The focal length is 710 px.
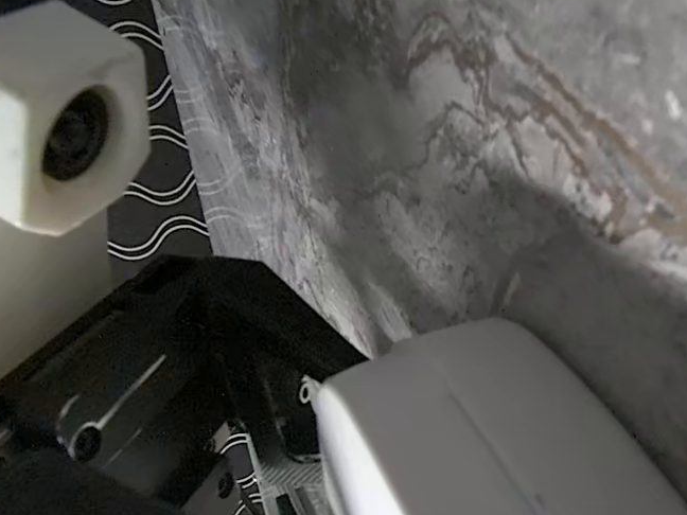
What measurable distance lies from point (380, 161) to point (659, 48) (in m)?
0.10

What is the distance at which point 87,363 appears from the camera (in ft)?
0.58

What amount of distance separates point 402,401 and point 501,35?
0.183 feet

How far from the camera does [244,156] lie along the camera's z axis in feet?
1.16

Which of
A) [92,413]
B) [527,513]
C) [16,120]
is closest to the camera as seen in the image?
[527,513]

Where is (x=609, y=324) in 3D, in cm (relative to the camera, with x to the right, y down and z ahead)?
(4.0, 1.0, 10.2)

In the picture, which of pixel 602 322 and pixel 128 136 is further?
pixel 128 136

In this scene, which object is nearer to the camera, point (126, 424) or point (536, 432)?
point (536, 432)

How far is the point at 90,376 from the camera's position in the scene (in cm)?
17.5

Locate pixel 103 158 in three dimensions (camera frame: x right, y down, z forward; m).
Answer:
(-0.045, -0.017, 0.149)

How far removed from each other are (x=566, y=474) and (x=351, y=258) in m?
0.14

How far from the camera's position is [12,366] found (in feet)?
0.57

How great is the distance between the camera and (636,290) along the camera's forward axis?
9.4 centimetres

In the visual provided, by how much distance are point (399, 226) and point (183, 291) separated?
0.06 m

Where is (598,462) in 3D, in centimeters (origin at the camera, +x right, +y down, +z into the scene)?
(3.7, 2.8, 9.6)

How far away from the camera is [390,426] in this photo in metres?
0.11

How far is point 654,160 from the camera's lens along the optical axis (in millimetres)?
86

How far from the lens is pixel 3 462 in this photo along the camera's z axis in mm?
163

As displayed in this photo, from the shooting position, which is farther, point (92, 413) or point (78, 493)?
point (92, 413)

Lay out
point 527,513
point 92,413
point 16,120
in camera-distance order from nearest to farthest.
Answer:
1. point 527,513
2. point 16,120
3. point 92,413

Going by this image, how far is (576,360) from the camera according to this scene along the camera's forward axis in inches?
4.48

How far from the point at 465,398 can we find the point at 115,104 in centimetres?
8.7
